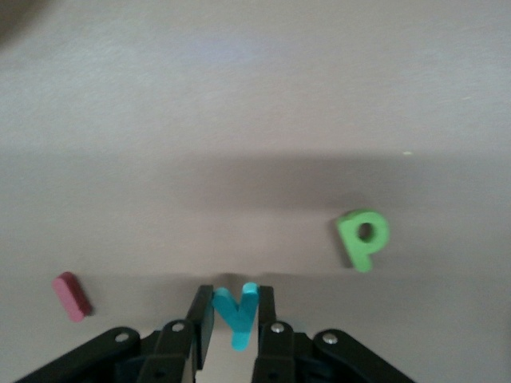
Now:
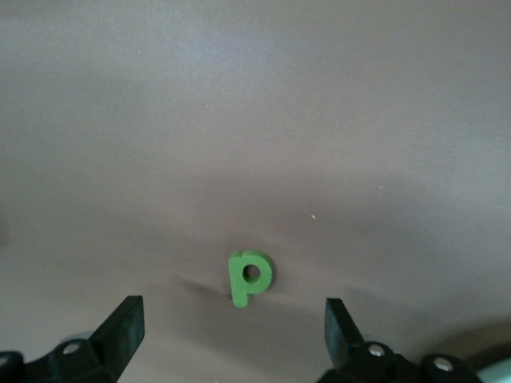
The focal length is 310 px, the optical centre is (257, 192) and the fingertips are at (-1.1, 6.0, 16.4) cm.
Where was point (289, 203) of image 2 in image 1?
[378, 148]
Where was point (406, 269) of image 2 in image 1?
out of view
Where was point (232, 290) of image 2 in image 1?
[352, 256]
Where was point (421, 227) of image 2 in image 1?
out of view
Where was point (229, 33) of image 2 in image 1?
out of view
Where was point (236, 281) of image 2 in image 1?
[353, 245]
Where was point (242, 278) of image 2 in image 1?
[358, 241]
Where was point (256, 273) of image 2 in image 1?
[369, 231]
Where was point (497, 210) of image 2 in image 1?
out of view
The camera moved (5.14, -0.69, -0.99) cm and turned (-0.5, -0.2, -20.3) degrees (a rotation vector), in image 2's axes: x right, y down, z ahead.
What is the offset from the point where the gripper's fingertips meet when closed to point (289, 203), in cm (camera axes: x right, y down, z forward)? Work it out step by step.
Same point in image 1: (378, 148)
Lens distortion: small
Corrected for the turn = (378, 148) rotated by (0.5, 0.2, 20.3) degrees = (388, 190)
Shift in x = 388 - 289 = 99 px
Pixels from centre = 388 - 257 = 131 px
Depth = (focal length * move right - pixels from centre * move ahead) / shift = (310 * 5.14 - 131 * (-0.99)) / 99 = (1593.4 - (-129.69)) / 99 = 1723.09 / 99 = 17.4 cm
Right of the camera = (x - centre x) * depth / focal length = (289 - 257) * 17.4 / 310 = 1.8 cm
Down from the camera = (y - centre y) * depth / focal length = (203 - 192) * 17.4 / 310 = 0.6 cm
Offset = (right, down, depth) - fingertips = (1.8, 0.6, 17.4) - (-1.1, 6.0, 16.4) = (2.9, -5.4, 1.0) cm
Would closing now pinch that exact spot? no
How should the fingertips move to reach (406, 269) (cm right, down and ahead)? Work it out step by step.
Same point in image 1: out of view, so can't triangulate
Estimated depth: about 17.6 cm
Right of the camera = (x - centre x) * depth / focal length = (406 - 257) * 17.6 / 310 = 8.5 cm
Down from the camera = (y - centre y) * depth / focal length = (269 - 192) * 17.6 / 310 = 4.4 cm
Offset = (right, down, depth) - fingertips = (8.5, 4.4, 17.6) - (-1.1, 6.0, 16.4) = (9.6, -1.6, 1.2) cm
Would closing now pinch that exact spot? no
